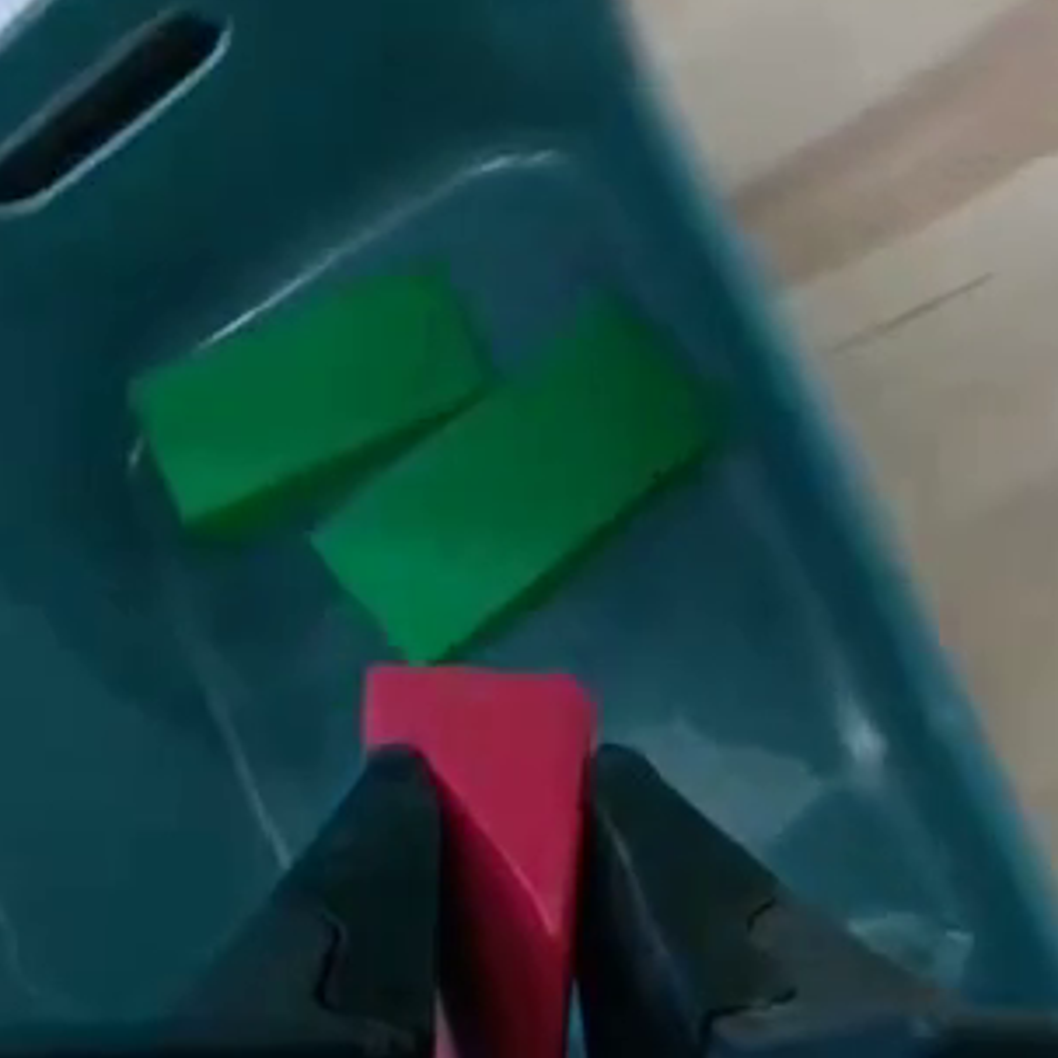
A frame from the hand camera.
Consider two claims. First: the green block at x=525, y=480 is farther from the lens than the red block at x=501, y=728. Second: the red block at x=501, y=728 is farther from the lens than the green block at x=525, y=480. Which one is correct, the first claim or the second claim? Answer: The first claim.
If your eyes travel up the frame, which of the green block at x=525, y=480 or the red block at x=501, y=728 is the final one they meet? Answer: The green block.
